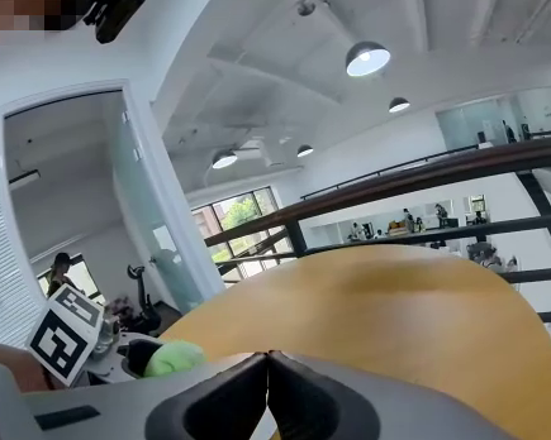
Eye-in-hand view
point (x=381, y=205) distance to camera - 5.631 m
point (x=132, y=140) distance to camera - 1.191 m
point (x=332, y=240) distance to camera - 6.700 m
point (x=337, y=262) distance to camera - 0.655 m
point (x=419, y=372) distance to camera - 0.171 m
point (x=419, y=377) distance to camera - 0.164 m
